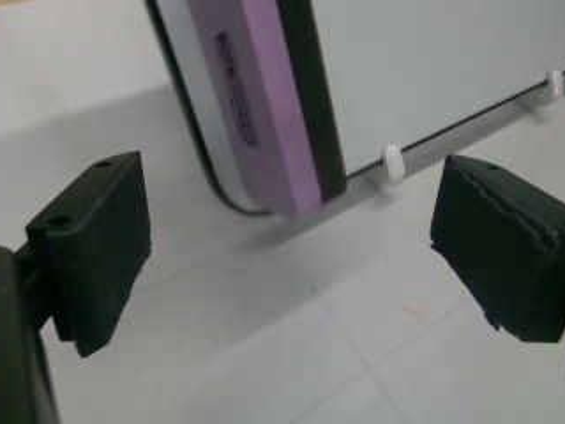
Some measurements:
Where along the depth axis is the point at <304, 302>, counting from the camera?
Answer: The point at <304, 302> appears at a camera distance of 0.21 m.
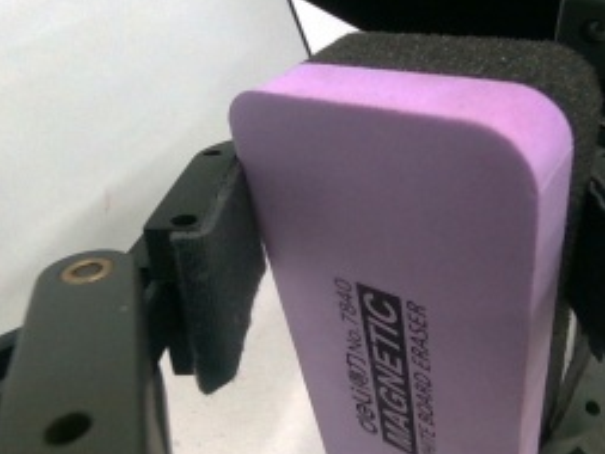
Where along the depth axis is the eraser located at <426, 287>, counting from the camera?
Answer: The eraser located at <426, 287> appears at a camera distance of 0.08 m.
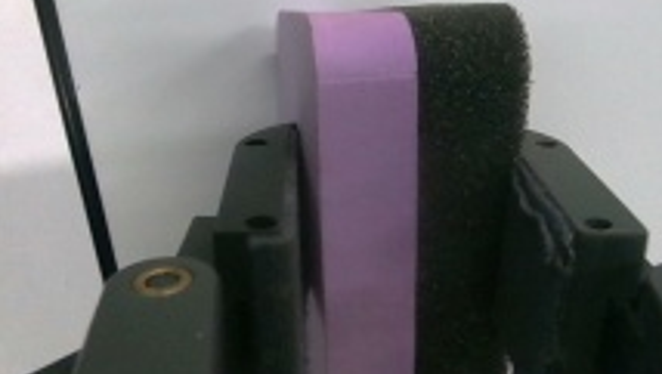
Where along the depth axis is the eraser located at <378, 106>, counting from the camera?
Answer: The eraser located at <378, 106> appears at a camera distance of 0.09 m.
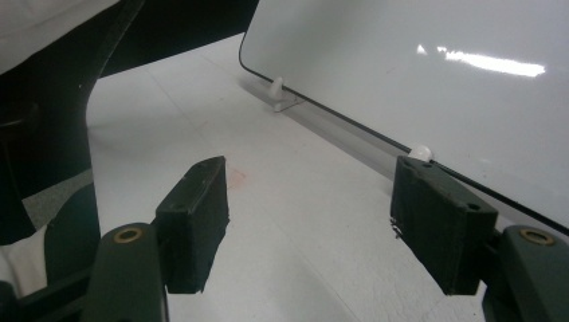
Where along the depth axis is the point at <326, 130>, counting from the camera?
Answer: The point at <326, 130> appears at a camera distance of 0.27 m.
